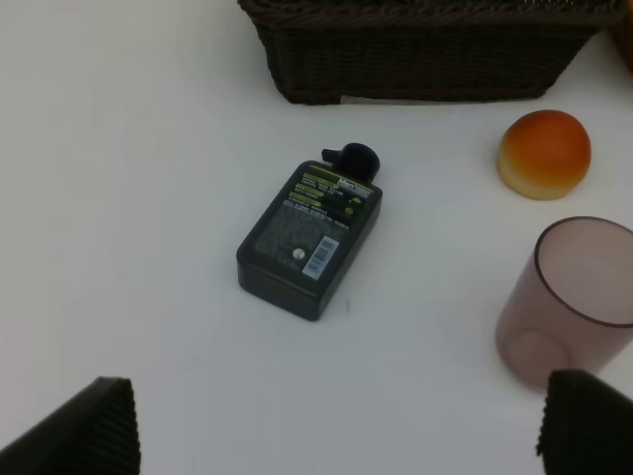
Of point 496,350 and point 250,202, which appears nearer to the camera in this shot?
point 496,350

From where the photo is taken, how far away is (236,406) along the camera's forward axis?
14.72 inches

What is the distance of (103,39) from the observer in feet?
1.847

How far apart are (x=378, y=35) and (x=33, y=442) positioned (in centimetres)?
42.0

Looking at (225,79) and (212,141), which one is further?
(225,79)

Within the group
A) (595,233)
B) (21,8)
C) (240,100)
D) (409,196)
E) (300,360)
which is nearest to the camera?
(595,233)

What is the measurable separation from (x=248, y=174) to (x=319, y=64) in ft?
0.332

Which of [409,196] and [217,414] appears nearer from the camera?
[217,414]

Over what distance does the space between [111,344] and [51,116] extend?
0.214 m

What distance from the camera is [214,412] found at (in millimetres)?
371

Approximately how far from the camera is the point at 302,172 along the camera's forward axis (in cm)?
43.9

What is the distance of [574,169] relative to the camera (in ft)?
1.522

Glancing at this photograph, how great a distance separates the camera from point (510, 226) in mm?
467

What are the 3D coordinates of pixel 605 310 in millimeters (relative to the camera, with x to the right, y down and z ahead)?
(166, 42, 361)

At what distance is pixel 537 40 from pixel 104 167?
34.1 centimetres

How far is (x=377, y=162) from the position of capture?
1.523 ft

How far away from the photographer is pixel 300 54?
475 mm

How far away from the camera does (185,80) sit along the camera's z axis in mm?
539

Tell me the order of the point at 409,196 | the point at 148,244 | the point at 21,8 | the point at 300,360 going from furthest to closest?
the point at 21,8, the point at 409,196, the point at 148,244, the point at 300,360

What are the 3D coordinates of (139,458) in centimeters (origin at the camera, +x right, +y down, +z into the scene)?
(-3.5, 4.4, 12.5)

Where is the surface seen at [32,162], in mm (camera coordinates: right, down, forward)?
(-212, -56, 475)

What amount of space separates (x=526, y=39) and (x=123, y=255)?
33.6 cm

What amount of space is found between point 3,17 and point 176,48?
16.1 centimetres
